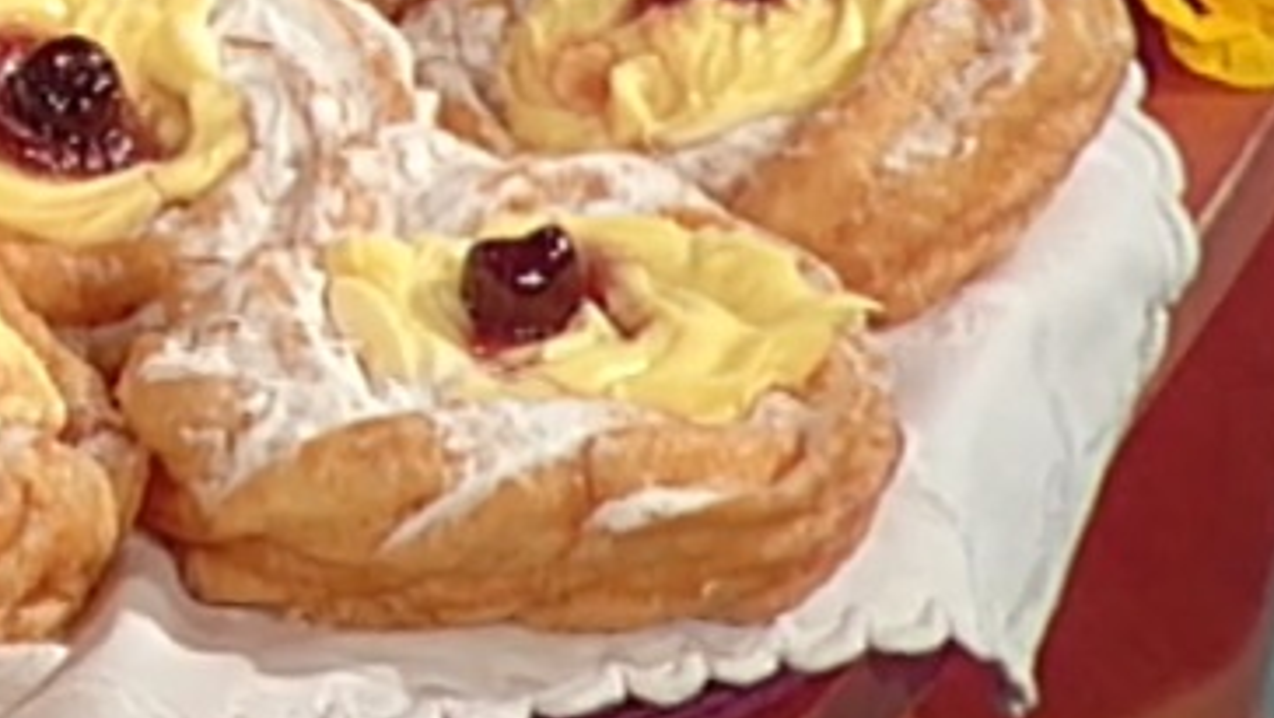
Operator: So how far away from us is the point at [299, 61] in this picture (meters)? Digits only.
Robot: 1.072
Operator: So how far away from us is the white paper doily in this picture (meters)? Digits only.
Robot: 0.996
Operator: Quick check: how far is the point at [929, 71] from the zeppola pastry located at [512, 404] (meters)? Digits only.
Robot: 0.107
Operator: What is the direct line distance between the point at [299, 61] and the white paper doily located at [148, 656] (meters)? Digits only.
Robot: 0.113
Operator: Give an estimate of the distance between the point at [869, 316] and the point at [211, 446]. Give it in meters. Digits only.
Robot: 0.106
Operator: The zeppola pastry located at [512, 404] is how far from the camera (meters)? Digits only.
Robot: 1.009
Operator: How far into the scene is the point at [929, 71], counting from the camera (meters)? Digits only.
Robot: 1.080
Operator: I want to know how far the point at [869, 316] is from the camera. Give it in meters. Digits only.
Robot: 1.050
